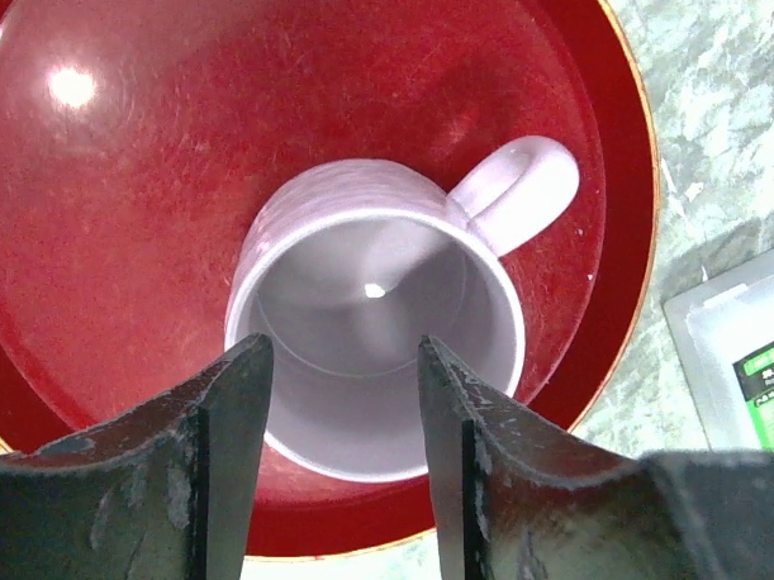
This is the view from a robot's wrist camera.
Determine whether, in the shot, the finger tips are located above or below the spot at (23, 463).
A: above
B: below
A: above
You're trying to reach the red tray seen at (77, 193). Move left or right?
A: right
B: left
B: left
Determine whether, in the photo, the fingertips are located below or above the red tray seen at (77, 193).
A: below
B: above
A: below
